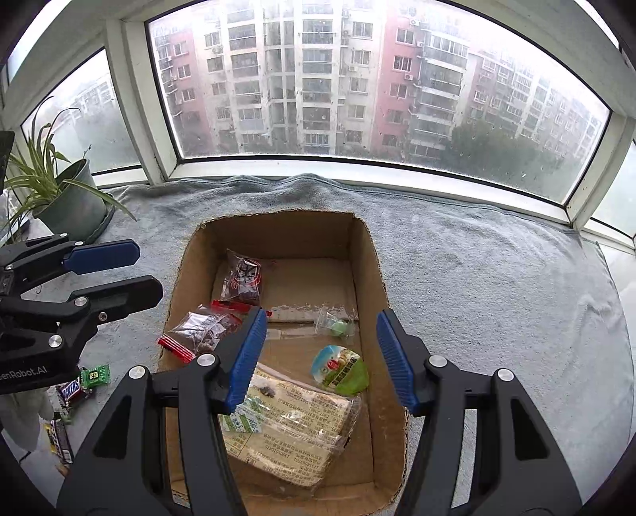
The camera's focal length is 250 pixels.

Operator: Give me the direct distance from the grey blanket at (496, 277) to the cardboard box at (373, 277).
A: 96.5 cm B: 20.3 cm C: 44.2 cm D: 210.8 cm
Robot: B: 20.3 cm
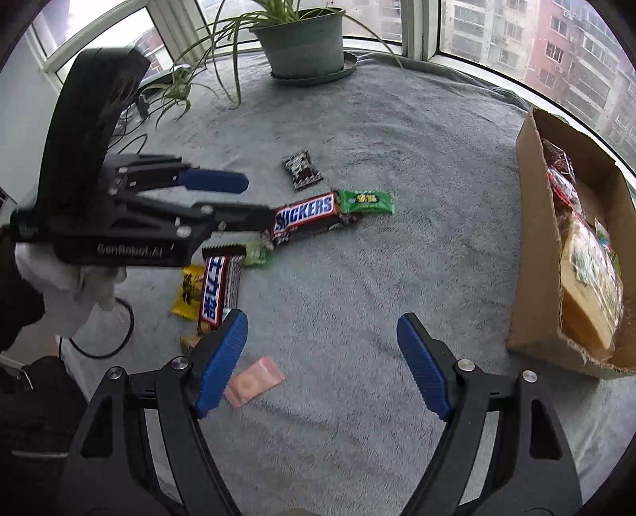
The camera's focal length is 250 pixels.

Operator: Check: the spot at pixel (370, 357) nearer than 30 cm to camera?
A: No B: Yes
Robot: B: Yes
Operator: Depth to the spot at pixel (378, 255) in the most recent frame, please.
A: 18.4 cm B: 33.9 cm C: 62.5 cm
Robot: A: 18.4 cm
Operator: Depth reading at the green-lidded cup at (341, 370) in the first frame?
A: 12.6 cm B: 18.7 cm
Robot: B: 18.7 cm
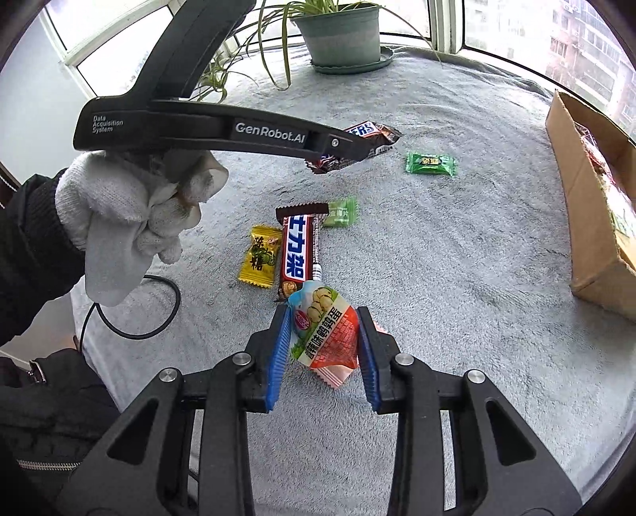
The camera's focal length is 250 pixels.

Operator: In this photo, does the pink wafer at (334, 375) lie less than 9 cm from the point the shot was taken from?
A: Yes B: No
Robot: B: No
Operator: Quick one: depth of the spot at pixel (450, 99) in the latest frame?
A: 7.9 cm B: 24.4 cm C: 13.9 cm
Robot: B: 24.4 cm
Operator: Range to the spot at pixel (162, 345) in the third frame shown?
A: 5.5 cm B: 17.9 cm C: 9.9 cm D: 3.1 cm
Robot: B: 17.9 cm
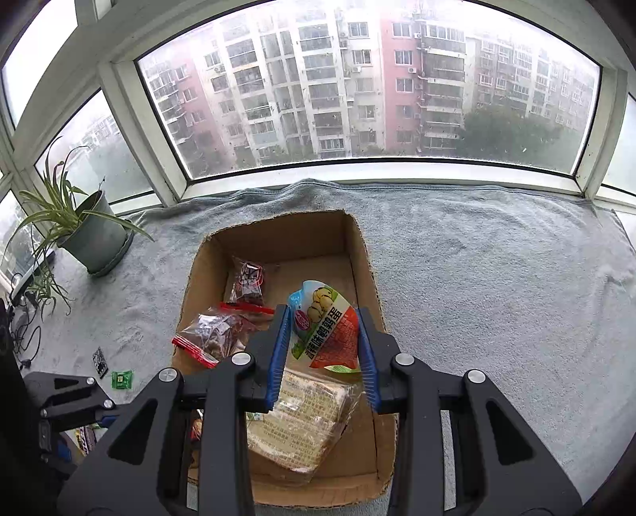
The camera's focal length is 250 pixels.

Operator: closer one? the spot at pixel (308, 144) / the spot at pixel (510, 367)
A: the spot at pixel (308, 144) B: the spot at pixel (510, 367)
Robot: B: the spot at pixel (510, 367)
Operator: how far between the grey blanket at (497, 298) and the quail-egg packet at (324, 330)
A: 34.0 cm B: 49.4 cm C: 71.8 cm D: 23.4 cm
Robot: D: 23.4 cm
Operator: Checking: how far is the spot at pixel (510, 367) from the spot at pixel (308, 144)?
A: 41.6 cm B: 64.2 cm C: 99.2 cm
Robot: A: 41.6 cm
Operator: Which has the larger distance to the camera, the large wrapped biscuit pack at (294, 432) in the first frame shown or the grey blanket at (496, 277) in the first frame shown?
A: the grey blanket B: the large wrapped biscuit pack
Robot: A: the grey blanket
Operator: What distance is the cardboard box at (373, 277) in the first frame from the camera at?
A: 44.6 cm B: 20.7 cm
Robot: B: 20.7 cm
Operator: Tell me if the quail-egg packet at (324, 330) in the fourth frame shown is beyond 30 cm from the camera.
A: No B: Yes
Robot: A: No
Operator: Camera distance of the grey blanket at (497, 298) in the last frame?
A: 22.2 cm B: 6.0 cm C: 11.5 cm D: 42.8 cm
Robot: A: 22.2 cm
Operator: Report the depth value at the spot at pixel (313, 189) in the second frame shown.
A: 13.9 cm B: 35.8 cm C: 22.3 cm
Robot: C: 22.3 cm
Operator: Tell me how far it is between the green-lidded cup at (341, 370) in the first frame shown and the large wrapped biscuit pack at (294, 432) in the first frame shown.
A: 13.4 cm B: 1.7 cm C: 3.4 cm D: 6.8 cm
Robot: D: 6.8 cm
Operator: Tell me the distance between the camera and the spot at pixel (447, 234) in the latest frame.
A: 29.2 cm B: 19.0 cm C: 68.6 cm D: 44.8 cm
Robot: A: 29.2 cm
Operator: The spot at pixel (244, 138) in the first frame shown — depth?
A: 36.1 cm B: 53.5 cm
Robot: A: 36.1 cm
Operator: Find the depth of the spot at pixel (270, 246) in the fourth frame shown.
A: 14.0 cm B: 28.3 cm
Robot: B: 28.3 cm
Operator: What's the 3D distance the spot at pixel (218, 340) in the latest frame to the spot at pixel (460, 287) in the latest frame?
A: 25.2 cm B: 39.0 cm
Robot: A: 25.2 cm
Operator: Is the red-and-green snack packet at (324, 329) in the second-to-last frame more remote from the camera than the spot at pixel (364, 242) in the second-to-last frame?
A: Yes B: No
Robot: B: No
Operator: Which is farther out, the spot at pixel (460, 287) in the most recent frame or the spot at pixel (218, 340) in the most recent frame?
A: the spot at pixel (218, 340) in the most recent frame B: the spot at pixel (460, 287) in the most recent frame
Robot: B: the spot at pixel (460, 287) in the most recent frame
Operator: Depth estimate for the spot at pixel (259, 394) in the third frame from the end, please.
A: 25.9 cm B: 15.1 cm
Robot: B: 15.1 cm
